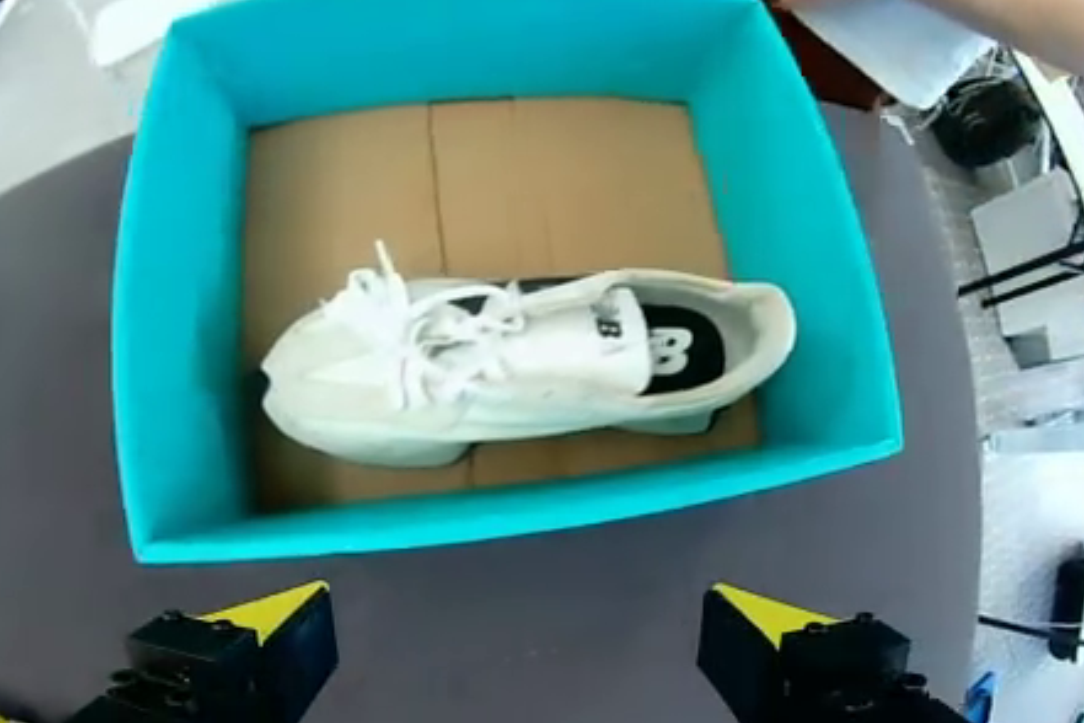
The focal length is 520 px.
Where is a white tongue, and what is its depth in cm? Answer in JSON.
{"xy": [593, 343], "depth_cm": 23.5}
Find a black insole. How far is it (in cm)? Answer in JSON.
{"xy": [687, 340], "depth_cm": 28.3}
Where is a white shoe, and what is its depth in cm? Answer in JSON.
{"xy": [406, 372], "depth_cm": 23.9}
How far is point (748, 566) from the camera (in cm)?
34.4
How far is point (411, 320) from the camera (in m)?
0.240
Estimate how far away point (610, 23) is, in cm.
26.8
